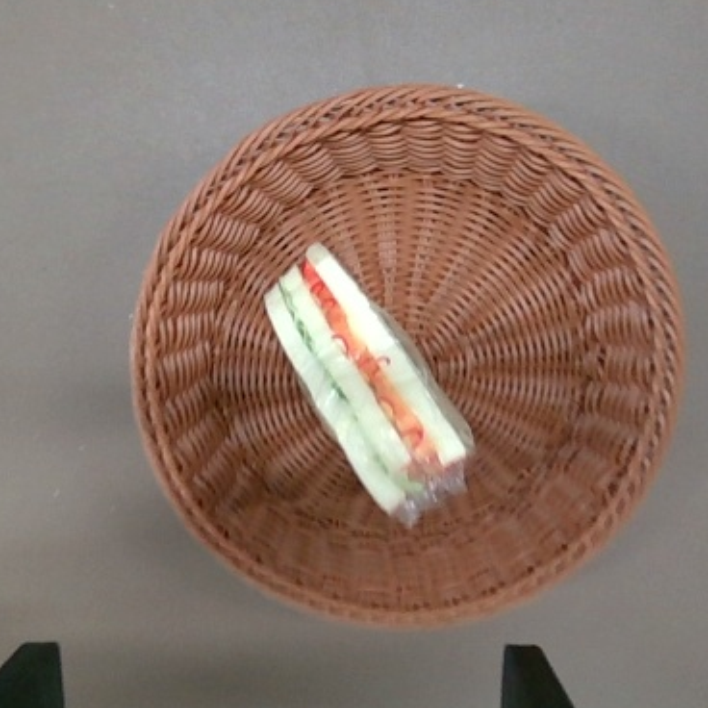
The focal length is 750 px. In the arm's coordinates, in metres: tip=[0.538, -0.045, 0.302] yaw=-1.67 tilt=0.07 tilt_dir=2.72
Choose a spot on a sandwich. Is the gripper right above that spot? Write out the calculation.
Sandwich: at (364, 383)
Where the gripper would land: (324, 430)
Error right in the picture: about 0.019 m
Error up in the picture: about 0.022 m
Picture right, in the arm's axes = (cos(yaw), sin(yaw)) = (cos(-1.67), sin(-1.67)) = (-0.099, -0.995)
Picture up, in the arm's axes = (-sin(yaw), cos(yaw)) = (0.995, -0.099)
Move = error right * picture right + error up * picture up = 0.019 * (-0.099, -0.995) + 0.022 * (0.995, -0.099) = (0.020, -0.021) m
Target = tip + move = (0.538, -0.045) + (0.020, -0.021) = (0.558, -0.066) m
Distance to move = sqrt(0.020^2 + (-0.021)^2) = 0.029 m
Lined up (within 0.02 m)? 0.029 >= 0.02, so no
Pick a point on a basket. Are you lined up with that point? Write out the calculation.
Basket: at (204, 426)
Where the gripper would land: (324, 430)
Error right in the picture: about -0.073 m
Error up in the picture: about -0.015 m
Picture right, in the arm's axes = (cos(yaw), sin(yaw)) = (cos(-1.67), sin(-1.67)) = (-0.099, -0.995)
Picture up, in the arm's axes = (-sin(yaw), cos(yaw)) = (0.995, -0.099)
Move = error right * picture right + error up * picture up = -0.073 * (-0.099, -0.995) + (-0.015) * (0.995, -0.099) = (-0.008, 0.074) m
Target = tip + move = (0.538, -0.045) + (-0.008, 0.074) = (0.530, 0.029) m
Distance to move = sqrt((-0.008)^2 + 0.074^2) = 0.074 m
Lined up (within 0.02 m)? 0.074 >= 0.02, so no
